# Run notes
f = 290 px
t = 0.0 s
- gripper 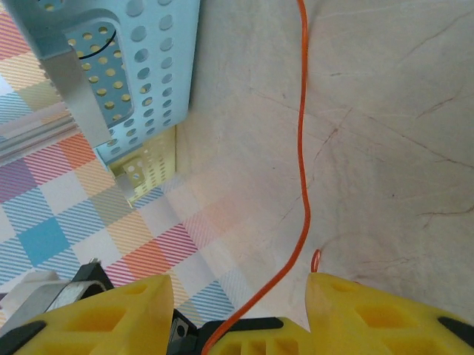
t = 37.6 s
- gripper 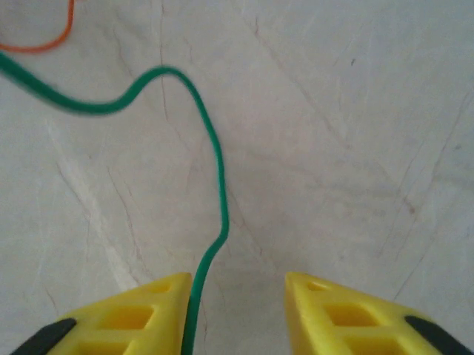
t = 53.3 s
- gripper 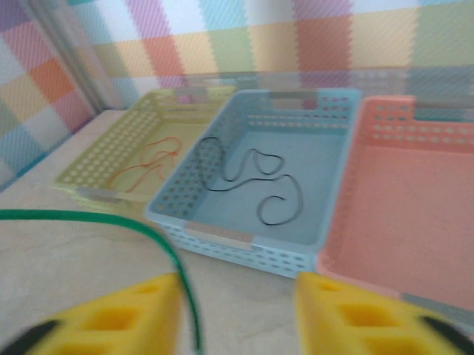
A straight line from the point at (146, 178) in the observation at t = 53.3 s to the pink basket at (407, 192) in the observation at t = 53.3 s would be 410 millimeters long.
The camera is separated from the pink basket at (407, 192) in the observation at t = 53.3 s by 372 millimeters.
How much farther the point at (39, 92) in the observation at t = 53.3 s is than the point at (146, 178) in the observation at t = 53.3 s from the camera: 196 millimeters.
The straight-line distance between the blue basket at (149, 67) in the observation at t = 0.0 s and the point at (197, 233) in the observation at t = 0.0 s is 449 millimeters.
